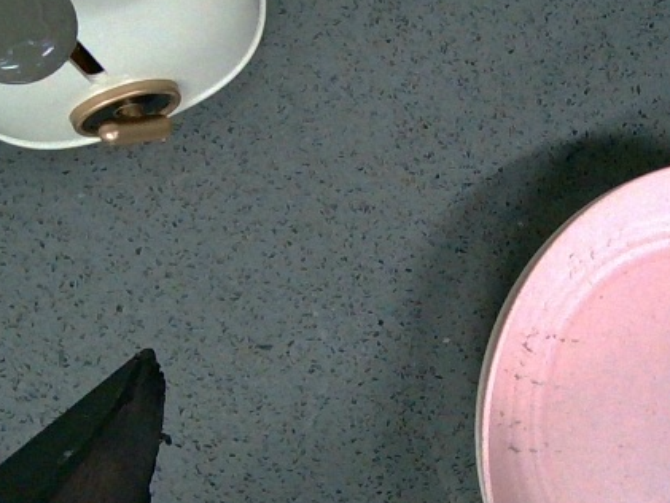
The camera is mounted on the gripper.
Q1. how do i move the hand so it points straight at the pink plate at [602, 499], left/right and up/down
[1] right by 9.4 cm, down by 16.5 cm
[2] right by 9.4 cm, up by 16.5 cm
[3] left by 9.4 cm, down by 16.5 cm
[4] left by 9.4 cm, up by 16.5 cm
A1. [1]

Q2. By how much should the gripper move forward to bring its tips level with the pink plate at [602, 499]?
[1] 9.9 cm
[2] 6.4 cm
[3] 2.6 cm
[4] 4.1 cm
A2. [1]

